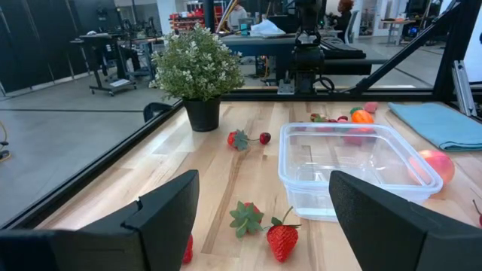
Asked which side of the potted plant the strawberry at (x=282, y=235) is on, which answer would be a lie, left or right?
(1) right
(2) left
(2) left
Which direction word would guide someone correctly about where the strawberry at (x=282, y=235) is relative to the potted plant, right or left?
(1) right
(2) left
(1) right
